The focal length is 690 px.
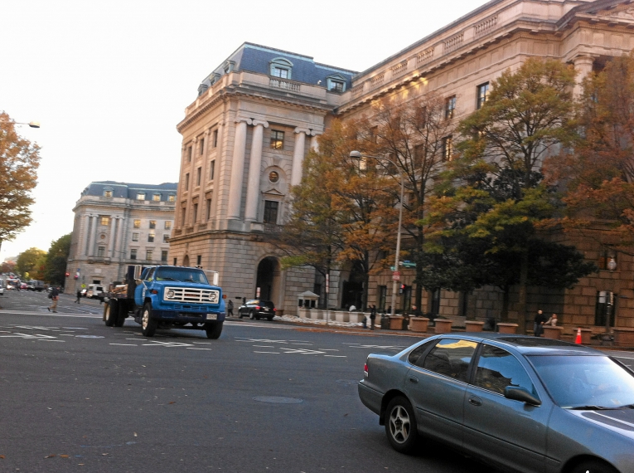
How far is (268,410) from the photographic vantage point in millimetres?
9435

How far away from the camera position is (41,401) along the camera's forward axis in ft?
29.9

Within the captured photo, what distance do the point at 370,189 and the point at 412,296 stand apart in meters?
13.2

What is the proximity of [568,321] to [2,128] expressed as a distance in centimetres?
3721

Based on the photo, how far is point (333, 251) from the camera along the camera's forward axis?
164ft

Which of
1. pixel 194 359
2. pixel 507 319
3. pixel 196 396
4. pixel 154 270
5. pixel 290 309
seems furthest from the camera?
pixel 290 309

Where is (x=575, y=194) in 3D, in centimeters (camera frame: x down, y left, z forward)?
(-194, -1201, 3188)

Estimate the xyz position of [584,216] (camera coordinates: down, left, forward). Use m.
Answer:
(-1.13, -14.93, 38.29)

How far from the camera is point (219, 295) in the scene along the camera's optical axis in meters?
21.7

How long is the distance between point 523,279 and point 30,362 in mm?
28277

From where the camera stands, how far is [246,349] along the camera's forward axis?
62.5ft

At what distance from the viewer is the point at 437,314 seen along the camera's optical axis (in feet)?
155

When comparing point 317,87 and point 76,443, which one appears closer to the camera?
point 76,443

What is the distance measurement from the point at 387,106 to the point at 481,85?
8739 mm

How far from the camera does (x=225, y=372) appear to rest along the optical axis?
1345cm

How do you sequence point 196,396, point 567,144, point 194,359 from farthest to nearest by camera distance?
point 567,144 > point 194,359 > point 196,396

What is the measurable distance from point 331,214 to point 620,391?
38.5 m

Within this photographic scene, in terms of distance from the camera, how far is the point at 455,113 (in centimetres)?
4530

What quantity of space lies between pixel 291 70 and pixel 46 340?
5292cm

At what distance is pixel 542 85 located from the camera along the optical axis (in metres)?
34.6

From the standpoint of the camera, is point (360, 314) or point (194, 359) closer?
point (194, 359)

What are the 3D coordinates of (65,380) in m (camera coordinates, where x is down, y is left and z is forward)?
(2.33, 4.07, 11.06)

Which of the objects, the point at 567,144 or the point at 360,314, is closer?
the point at 567,144
